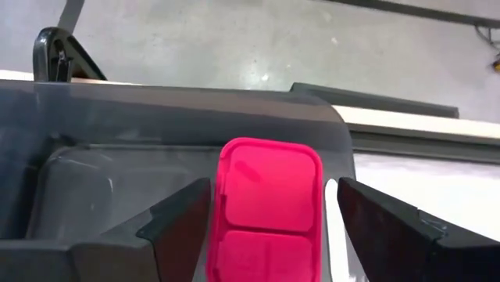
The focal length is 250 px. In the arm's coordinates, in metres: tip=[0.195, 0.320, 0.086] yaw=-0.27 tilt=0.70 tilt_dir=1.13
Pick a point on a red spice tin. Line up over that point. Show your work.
Red spice tin: pixel (266, 207)
Going straight down, the gripper lands at: (275, 188)
Gap right in the image ≈ -0.005 m
Gap up in the image ≈ -0.009 m
Image right, in the arm's axes = (cos(yaw), sin(yaw)) = (cos(-0.27), sin(-0.27)) = (0.964, -0.267)
Image up, in the arm's axes = (-sin(yaw), cos(yaw)) = (0.267, 0.964)
Move = gap right · image right + gap up · image up = -0.005 · (0.964, -0.267) + (-0.009) · (0.267, 0.964) = (-0.007, -0.007) m
New position = tip + move = (0.195, 0.320) + (-0.007, -0.007) = (0.188, 0.313) m
Length of the move = √((-0.007)² + (-0.007)²) = 0.010 m
Lined up before the move (within 0.02 m)? 0.010 < 0.02, so yes
